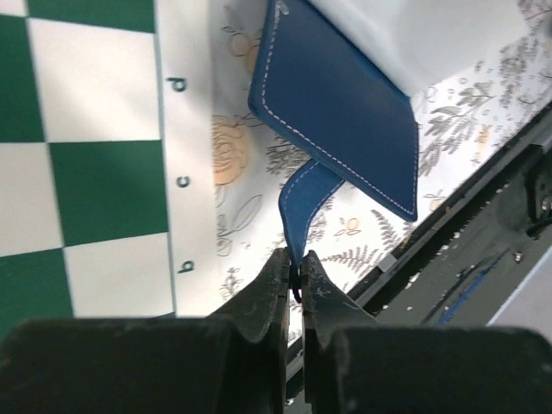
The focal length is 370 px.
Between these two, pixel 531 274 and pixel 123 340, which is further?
pixel 531 274

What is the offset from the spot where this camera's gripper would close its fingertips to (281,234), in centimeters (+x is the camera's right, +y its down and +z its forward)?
(-0.5, -0.7, 3.7)

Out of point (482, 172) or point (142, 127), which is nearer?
point (142, 127)

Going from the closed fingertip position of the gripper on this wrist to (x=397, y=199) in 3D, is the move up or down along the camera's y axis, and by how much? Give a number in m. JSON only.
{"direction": "up", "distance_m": 0.023}

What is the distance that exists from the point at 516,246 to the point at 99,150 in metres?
0.332

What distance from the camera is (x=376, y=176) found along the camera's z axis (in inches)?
5.80

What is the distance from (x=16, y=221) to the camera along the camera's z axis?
127 mm

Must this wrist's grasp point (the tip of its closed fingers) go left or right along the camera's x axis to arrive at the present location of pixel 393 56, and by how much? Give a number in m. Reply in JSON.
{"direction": "right", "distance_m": 0.045}

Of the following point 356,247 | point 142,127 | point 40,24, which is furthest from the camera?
point 356,247

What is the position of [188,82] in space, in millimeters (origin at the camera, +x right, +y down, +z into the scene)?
(-33, -47, 143)

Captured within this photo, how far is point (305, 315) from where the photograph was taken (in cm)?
8.4

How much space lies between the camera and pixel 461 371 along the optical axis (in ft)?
0.099

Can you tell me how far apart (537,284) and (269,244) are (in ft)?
1.089

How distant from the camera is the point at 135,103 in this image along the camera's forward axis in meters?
0.136

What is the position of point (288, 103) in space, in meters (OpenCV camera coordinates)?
(0.004, -0.034, 0.121)

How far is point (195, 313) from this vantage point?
17.2 centimetres

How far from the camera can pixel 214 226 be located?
0.538 feet

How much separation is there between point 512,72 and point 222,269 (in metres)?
0.245

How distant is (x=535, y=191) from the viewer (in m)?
0.296

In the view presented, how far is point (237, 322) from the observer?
77 millimetres

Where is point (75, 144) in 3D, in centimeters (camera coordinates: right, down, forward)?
(-6.8, -2.1, 13.0)

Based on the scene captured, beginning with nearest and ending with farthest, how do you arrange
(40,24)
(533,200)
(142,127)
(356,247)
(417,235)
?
(40,24), (142,127), (356,247), (417,235), (533,200)

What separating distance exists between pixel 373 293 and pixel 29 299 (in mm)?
182

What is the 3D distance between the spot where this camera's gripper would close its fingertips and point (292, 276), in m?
0.029

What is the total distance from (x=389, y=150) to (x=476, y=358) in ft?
0.450

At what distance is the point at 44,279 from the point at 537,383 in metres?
0.149

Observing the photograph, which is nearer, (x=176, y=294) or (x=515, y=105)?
(x=176, y=294)
